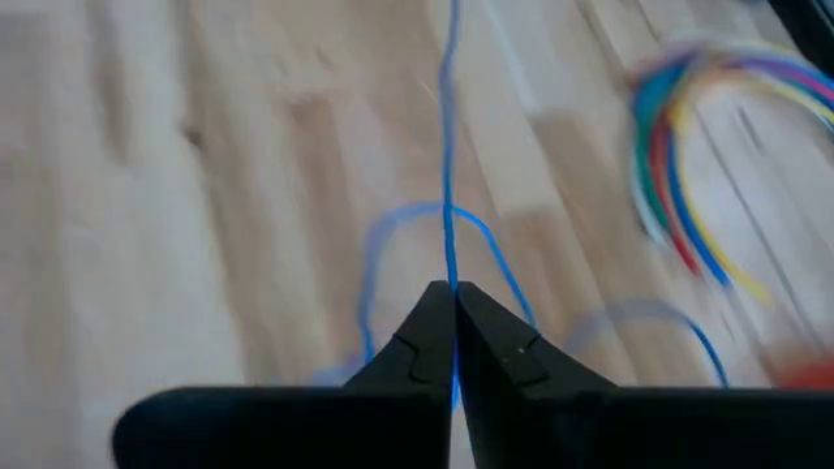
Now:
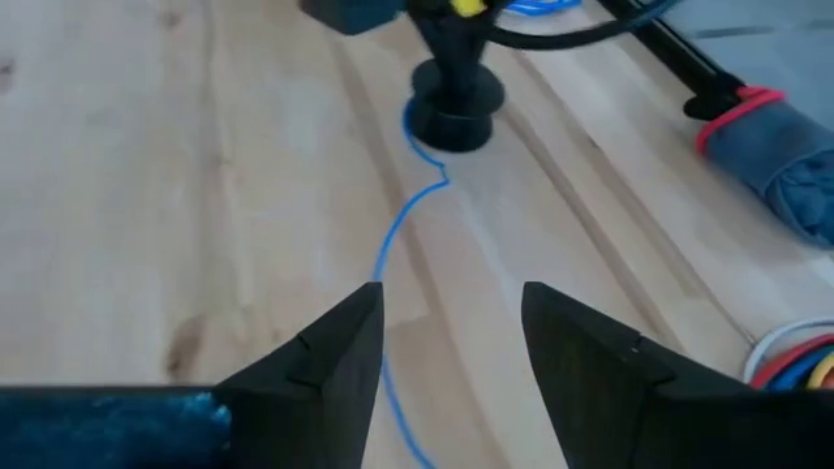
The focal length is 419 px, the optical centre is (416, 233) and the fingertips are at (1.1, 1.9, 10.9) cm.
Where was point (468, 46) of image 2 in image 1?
out of view
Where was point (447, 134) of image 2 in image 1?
out of view
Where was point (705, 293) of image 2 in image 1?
[636, 6]
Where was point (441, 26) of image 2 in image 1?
out of view
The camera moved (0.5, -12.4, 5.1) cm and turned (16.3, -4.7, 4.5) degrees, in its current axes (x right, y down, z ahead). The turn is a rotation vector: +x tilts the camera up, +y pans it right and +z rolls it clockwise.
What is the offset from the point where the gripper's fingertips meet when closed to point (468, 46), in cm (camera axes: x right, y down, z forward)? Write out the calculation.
Same point in image 1: out of view, so can't triangulate
Depth ≈ 25.1 cm
Right of the camera = (x - centre x) · depth / focal length = (468 - 416) · 25.1 / 419 = 3.1 cm
Down from the camera = (y - centre y) · depth / focal length = (46 - 233) · 25.1 / 419 = -11.2 cm
From the fingertips = (right, down, depth) - fingertips = (3.1, -11.2, 25.1) - (1.1, 1.9, 10.9) = (2.0, -13.1, 14.2) cm
Between the fingers? no
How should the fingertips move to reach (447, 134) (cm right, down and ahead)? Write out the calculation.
Same point in image 1: out of view, so can't triangulate
Depth ≈ 28.7 cm
Right of the camera = (x - centre x) · depth / focal length = (447 - 416) · 28.7 / 419 = 2.1 cm
Down from the camera = (y - centre y) · depth / focal length = (134 - 233) · 28.7 / 419 = -6.8 cm
From the fingertips = (right, down, depth) - fingertips = (2.1, -6.8, 28.7) - (1.1, 1.9, 10.9) = (1.0, -8.7, 17.8) cm
Between the fingers? no
